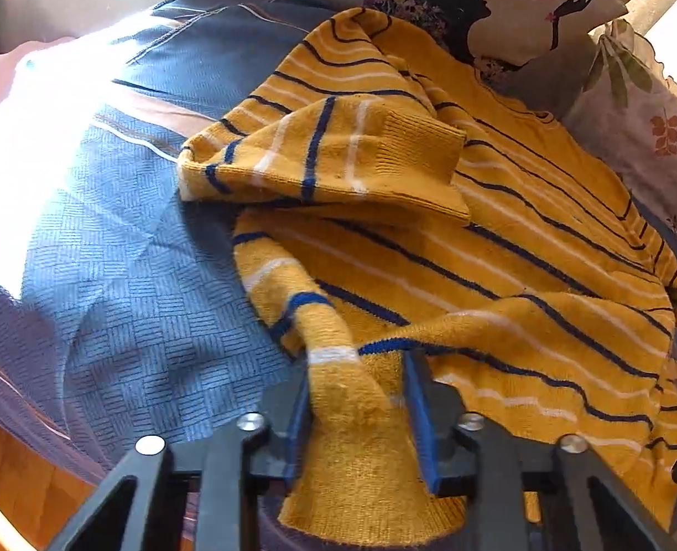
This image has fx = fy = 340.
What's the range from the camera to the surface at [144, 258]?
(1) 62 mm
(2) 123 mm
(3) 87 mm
2
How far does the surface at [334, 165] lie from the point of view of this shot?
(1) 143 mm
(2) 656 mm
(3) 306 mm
1
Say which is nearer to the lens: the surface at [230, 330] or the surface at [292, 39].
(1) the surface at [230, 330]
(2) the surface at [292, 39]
1
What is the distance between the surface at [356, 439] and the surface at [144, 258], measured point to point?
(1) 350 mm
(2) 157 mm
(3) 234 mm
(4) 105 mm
4
